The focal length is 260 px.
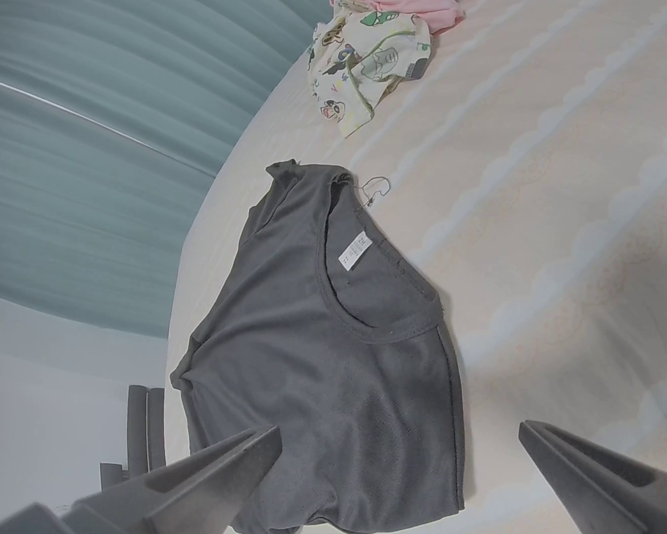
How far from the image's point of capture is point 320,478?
0.158 metres

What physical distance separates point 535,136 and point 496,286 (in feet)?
0.347

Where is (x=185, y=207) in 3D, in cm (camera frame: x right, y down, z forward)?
(-99.5, -40.2, 169.1)

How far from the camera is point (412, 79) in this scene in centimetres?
25.7

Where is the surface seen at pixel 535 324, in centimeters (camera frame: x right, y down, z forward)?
(9.5, 2.6, 9.9)

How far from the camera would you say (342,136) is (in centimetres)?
32.3

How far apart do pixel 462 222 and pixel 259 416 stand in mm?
266

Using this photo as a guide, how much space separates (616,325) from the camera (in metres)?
0.069

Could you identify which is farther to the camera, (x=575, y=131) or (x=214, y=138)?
(x=214, y=138)

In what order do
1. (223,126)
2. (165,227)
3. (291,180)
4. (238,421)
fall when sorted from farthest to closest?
(165,227), (223,126), (291,180), (238,421)

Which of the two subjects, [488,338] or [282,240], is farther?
[282,240]

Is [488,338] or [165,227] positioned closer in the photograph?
[488,338]

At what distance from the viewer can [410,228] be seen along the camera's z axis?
7.28 inches

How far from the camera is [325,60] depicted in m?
0.366

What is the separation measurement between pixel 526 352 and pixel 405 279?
0.287ft

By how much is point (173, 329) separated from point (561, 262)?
3.689 feet

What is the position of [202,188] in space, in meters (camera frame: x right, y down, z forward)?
(-0.840, -0.500, 1.622)

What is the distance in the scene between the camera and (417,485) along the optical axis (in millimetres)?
105

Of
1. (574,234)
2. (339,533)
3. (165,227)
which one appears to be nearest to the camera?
(574,234)

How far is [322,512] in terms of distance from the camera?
139 mm

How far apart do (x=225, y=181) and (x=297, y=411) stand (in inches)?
37.51

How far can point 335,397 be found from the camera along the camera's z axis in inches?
6.98

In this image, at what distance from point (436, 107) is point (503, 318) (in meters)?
0.201
